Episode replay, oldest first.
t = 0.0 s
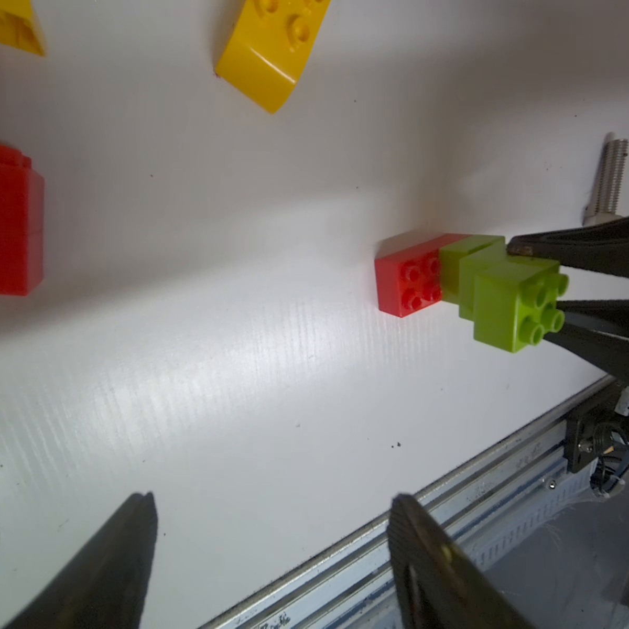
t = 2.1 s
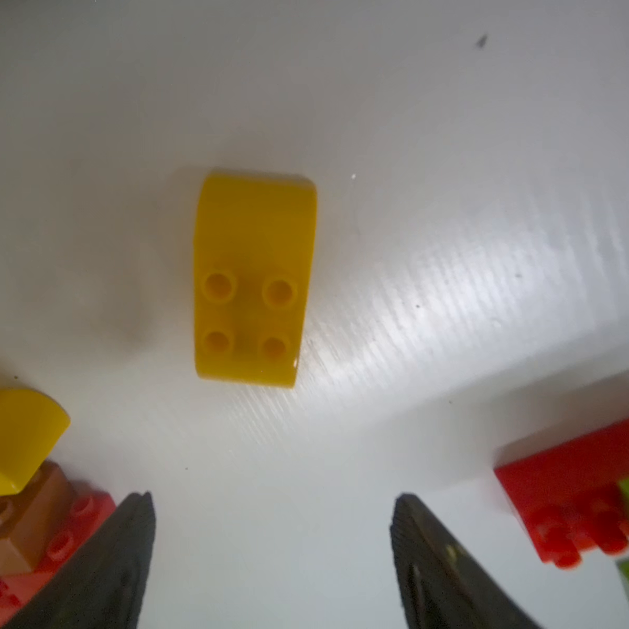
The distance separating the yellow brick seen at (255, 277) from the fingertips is six centimetres.
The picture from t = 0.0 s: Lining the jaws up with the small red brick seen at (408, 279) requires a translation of eight centimetres right and two centimetres up.
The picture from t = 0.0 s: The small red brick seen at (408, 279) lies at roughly twenty centimetres from the camera.
